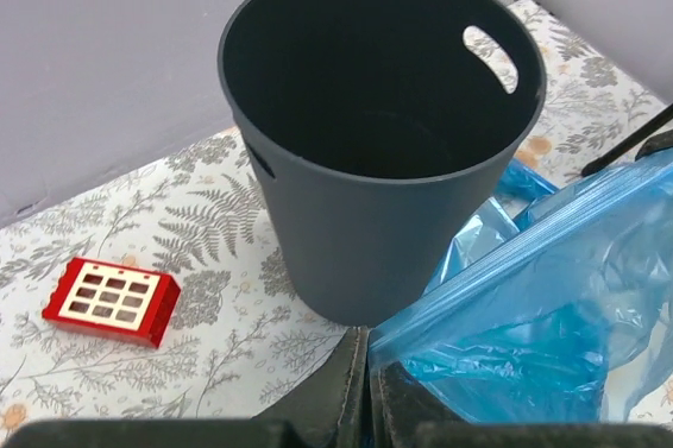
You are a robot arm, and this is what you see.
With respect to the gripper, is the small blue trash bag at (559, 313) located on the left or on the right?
The small blue trash bag at (559, 313) lies to the gripper's right.

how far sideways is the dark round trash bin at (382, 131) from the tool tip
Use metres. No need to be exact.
The horizontal offset in the image from the tool tip to the dark round trash bin is 0.01 meters right.

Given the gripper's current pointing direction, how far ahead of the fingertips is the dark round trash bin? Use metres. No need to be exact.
Along the tool axis, the dark round trash bin sits beyond the tool tip by 0.30 meters.

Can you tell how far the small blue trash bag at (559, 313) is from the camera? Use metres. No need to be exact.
Relative to the camera, the small blue trash bag at (559, 313) sits at a depth of 0.17 meters.

